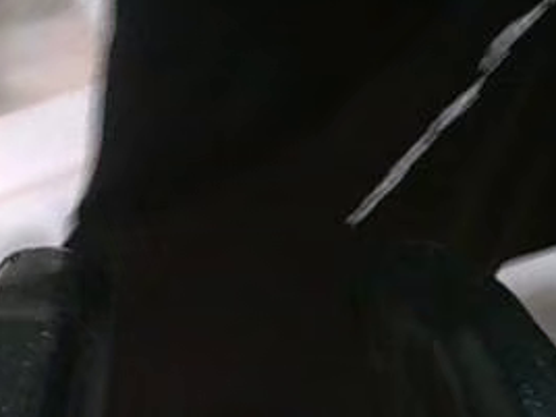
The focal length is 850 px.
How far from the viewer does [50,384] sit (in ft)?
0.211

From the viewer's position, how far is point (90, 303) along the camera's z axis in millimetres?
79

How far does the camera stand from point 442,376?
74mm

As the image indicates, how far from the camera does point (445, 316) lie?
7.9cm

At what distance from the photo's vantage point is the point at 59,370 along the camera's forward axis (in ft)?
0.217

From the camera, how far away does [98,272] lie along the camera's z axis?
90 millimetres

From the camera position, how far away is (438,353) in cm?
7.6

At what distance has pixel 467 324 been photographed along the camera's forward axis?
0.077 meters

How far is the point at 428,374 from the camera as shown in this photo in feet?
0.253
